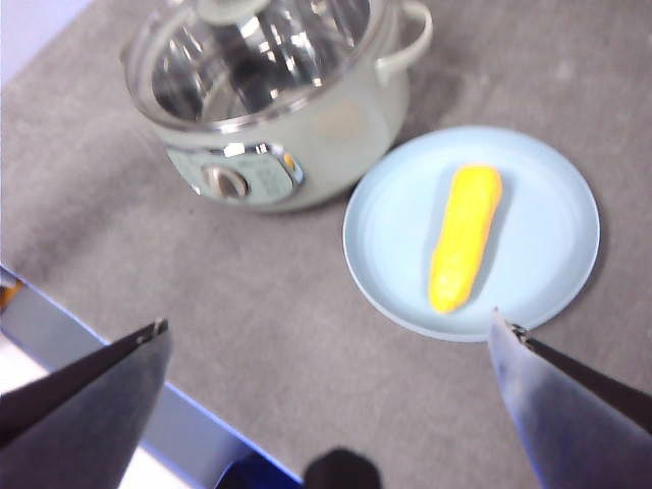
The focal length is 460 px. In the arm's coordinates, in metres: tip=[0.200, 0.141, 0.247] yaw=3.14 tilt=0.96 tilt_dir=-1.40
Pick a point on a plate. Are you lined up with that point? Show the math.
Plate: at (550, 214)
Spot straight below the gripper: (408, 453)
Offset right in the image ≈ 0.131 m
Offset up in the image ≈ 0.174 m
Image right, in the arm's axes = (cos(yaw), sin(yaw)) = (cos(3.14), sin(3.14)) = (-1.000, 0.002)
Image up, in the arm's axes = (-sin(yaw), cos(yaw)) = (-0.002, -1.000)
Move = offset right × image right + offset up × image up = 0.131 × (-1.000, 0.002) + 0.174 × (-0.002, -1.000) = (-0.131, -0.174) m
New position = tip + move = (0.200, 0.141) + (-0.131, -0.174) = (0.069, -0.033) m
Length of the move = √((-0.131)² + (-0.174)²) = 0.218 m
Lined up (within 0.02 m)? 0.218 ≥ 0.02, so no
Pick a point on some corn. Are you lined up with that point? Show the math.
Corn: at (464, 238)
Spot straight below the gripper: (408, 453)
Offset right in the image ≈ 0.058 m
Offset up in the image ≈ 0.144 m
Image right, in the arm's axes = (cos(yaw), sin(yaw)) = (cos(3.14), sin(3.14)) = (-1.000, 0.002)
Image up, in the arm's axes = (-sin(yaw), cos(yaw)) = (-0.002, -1.000)
Move = offset right × image right + offset up × image up = 0.058 × (-1.000, 0.002) + 0.144 × (-0.002, -1.000) = (-0.058, -0.144) m
New position = tip + move = (0.200, 0.141) + (-0.058, -0.144) = (0.142, -0.003) m
Length of the move = √((-0.058)² + (-0.144)²) = 0.155 m
Lined up (within 0.02 m)? 0.155 ≥ 0.02, so no
